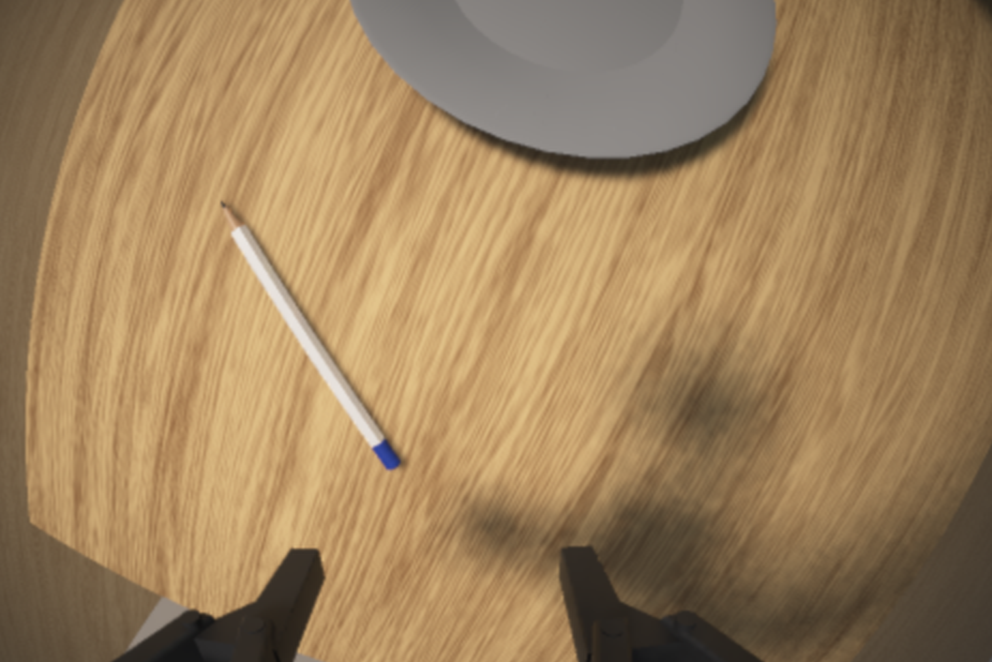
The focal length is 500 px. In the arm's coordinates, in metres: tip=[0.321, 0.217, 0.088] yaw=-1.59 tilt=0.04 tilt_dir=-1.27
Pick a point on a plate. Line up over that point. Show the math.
Plate: at (566, 11)
Where the gripper would land: (444, 417)
Gap right in the picture ≈ 0.054 m
Gap up in the picture ≈ 0.174 m
Picture right, in the arm's axes = (cos(yaw), sin(yaw)) = (cos(-1.59), sin(-1.59)) = (-0.019, -1.000)
Picture up, in the arm's axes = (-sin(yaw), cos(yaw)) = (1.000, -0.019)
Move = gap right × picture right + gap up × picture up = 0.054 × (-0.019, -1.000) + 0.174 × (1.000, -0.019) = (0.173, -0.057) m
New position = tip + move = (0.321, 0.217) + (0.173, -0.057) = (0.494, 0.160) m
Distance to move = √(0.173² + (-0.057)²) = 0.182 m
Lined up to begin with (within 0.02 m)? 0.182 ≥ 0.02, so no
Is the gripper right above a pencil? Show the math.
Pencil: at (309, 341)
Where the gripper would land: (444, 417)
Gap right in the picture ≈ -0.054 m
Gap up in the picture ≈ 0.037 m
Picture right, in the arm's axes = (cos(yaw), sin(yaw)) = (cos(-1.59), sin(-1.59)) = (-0.019, -1.000)
Picture up, in the arm's axes = (-sin(yaw), cos(yaw)) = (1.000, -0.019)
Move = gap right × picture right + gap up × picture up = -0.054 × (-0.019, -1.000) + 0.037 × (1.000, -0.019) = (0.038, 0.053) m
New position = tip + move = (0.321, 0.217) + (0.038, 0.053) = (0.359, 0.270) m
Distance to move = √(0.038² + 0.053²) = 0.065 m
Lined up (within 0.02 m)? 0.065 ≥ 0.02, so no
